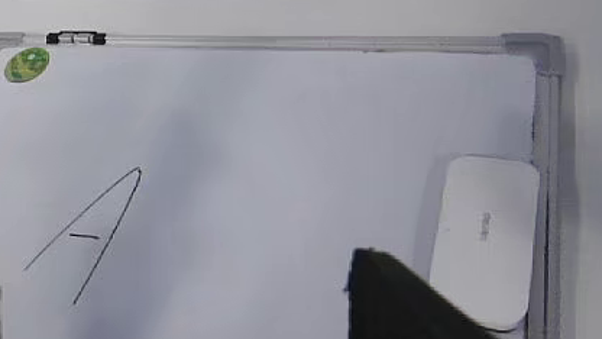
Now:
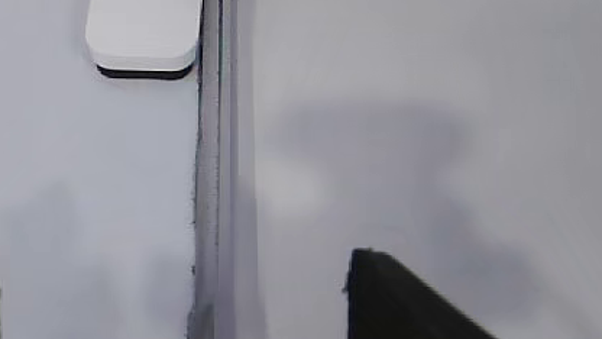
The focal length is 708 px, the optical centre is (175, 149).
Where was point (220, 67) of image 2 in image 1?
[545, 325]
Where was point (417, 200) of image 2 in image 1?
out of view
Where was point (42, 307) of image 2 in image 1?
out of view
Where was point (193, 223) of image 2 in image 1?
out of view
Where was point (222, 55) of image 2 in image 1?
[546, 313]
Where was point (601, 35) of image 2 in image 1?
out of view
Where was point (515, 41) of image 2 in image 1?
out of view
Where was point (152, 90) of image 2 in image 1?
out of view
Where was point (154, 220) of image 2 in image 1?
out of view
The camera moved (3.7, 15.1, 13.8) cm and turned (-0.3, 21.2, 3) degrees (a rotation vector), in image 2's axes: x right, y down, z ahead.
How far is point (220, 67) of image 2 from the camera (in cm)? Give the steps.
In image 1: (545, 325)
Lens distortion: small
With the camera's turn undone = (545, 325) rotated by (0.3, -21.2, -3) degrees = (261, 291)
Disparity in y = 291 - 67 = 224 px
Pixels from centre = 291 - 149 = 142 px
Depth = (focal length × move down - pixels from centre × move ahead) / disparity = (708 × 15.1 - 142 × 13.8) / 224 = (10690.8 - 1959.6) / 224 = 8731.2 / 224 = 39.0 cm
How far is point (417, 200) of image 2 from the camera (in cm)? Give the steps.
In image 1: out of view, so can't triangulate
Estimated depth ≈ 35.1 cm
